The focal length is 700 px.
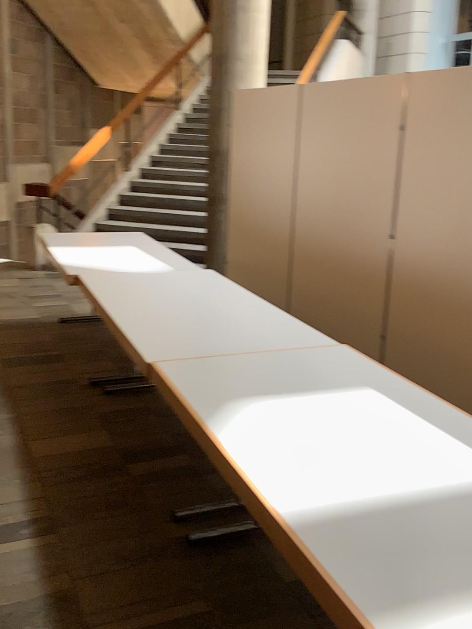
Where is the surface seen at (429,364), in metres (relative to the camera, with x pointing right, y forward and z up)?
(1.04, 3.73, -0.27)

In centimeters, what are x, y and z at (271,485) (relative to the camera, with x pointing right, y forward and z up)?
(9, 175, -43)

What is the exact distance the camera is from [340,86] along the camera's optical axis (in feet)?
14.3

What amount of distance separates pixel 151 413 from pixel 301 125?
7.47 feet

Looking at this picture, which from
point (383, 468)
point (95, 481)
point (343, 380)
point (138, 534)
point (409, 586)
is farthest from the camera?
point (95, 481)

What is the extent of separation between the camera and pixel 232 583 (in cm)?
253

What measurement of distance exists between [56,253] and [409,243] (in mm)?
2302

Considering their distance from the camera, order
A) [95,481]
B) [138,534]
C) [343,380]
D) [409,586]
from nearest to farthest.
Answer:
[409,586] < [343,380] < [138,534] < [95,481]

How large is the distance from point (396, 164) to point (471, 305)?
0.96 metres

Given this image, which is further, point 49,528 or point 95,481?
point 95,481

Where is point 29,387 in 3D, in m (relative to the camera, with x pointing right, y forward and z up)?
(-1.26, 4.29, -0.44)

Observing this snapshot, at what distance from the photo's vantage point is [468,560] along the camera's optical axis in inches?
56.7

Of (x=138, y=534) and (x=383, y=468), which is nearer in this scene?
(x=383, y=468)

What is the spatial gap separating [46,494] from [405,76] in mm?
2815

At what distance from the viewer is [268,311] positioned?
3462mm

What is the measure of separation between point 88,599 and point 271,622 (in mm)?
629

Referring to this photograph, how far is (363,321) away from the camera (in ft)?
14.1

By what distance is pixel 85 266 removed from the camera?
424 centimetres

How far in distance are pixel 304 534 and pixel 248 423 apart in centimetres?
60

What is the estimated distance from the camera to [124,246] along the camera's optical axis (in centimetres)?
497

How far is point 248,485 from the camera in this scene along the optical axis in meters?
1.75

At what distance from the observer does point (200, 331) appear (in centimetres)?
302

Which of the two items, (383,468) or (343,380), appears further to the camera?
(343,380)
